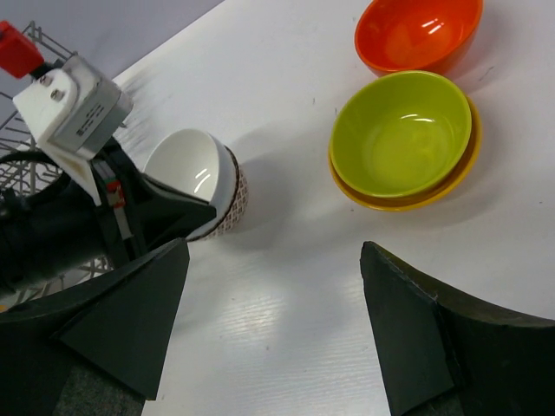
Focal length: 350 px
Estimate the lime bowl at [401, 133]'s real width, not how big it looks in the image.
0.112 m.
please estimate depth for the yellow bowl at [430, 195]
0.263 m.
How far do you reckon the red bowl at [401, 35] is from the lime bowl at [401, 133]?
0.112 m.
